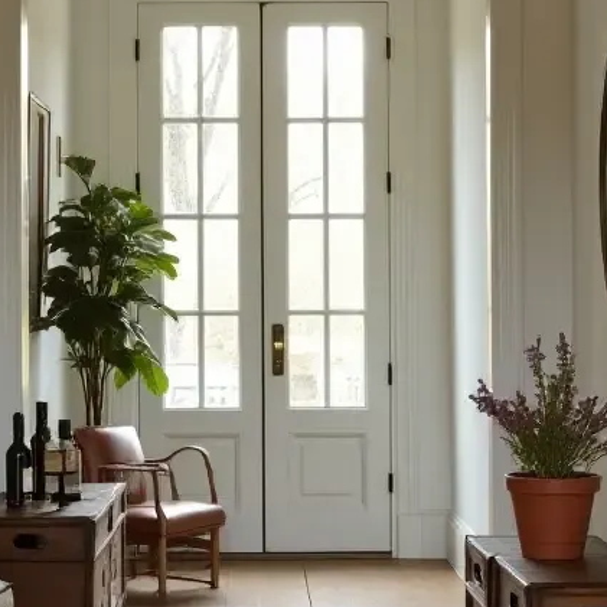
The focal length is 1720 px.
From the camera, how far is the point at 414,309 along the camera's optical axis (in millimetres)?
8090

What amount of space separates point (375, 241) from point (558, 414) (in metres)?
4.23

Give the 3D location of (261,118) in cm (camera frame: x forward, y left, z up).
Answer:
(815, 20, 87)

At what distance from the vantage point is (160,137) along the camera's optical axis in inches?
320

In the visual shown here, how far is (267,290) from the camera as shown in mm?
8127

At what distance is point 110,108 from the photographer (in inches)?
319

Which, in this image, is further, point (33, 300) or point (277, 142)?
point (277, 142)

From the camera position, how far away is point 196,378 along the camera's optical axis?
26.7ft

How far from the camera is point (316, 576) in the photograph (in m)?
7.62

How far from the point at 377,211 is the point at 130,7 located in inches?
59.0

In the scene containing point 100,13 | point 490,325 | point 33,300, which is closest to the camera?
point 490,325

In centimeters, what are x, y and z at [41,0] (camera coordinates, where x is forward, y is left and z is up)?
(703, 107, 123)

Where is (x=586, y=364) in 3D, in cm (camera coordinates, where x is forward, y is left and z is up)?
(490, -80, -17)

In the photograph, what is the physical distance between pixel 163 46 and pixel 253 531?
2323 millimetres

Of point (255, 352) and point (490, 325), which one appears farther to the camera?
point (255, 352)

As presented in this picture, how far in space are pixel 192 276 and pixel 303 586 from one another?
1.63 m

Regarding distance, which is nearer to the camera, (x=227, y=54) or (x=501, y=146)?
(x=501, y=146)

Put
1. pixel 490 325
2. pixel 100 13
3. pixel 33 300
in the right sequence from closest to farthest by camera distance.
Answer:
pixel 490 325
pixel 33 300
pixel 100 13

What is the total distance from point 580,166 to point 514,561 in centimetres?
149

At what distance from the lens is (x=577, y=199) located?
501 cm

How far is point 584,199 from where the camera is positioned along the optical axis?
485 cm

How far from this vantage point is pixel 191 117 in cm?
814

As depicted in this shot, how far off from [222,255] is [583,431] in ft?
14.3
